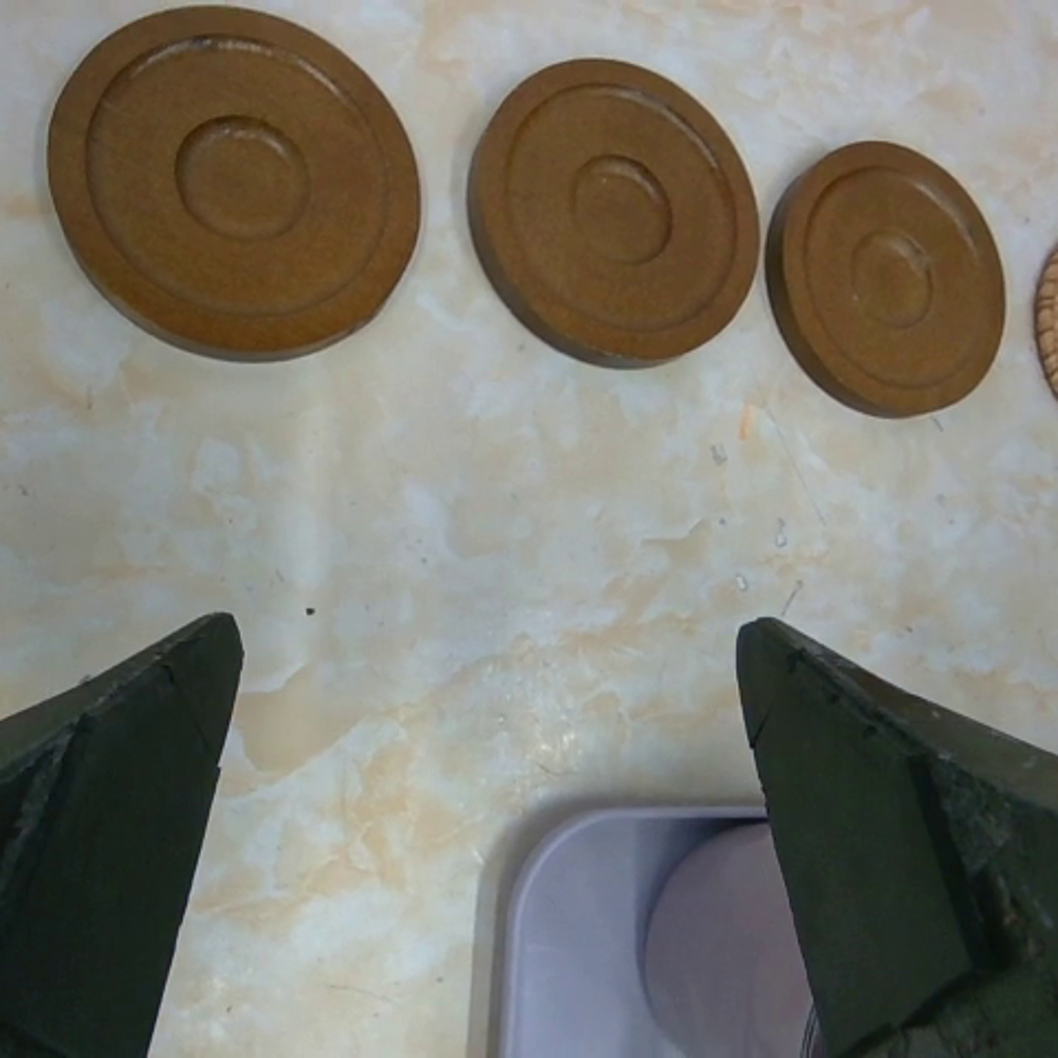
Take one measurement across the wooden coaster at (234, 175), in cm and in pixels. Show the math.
True size ≈ 10.9 cm
Edges: (59, 97), (402, 268)
Apparent size = √((402 - 59)² + (268 - 97)²) = 383 px
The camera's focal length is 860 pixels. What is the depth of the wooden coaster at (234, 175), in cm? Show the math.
Distance = focal length × true size / apparent size = 860 × 10.9 / 383 = 24.5 cm
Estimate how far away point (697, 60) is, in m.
0.327
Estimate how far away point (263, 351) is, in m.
0.257
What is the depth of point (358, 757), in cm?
26.3
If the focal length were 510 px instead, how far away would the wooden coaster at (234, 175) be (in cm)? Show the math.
Distance = focal length × true size / apparent size = 510 × 10.9 / 383 = 14.5 cm
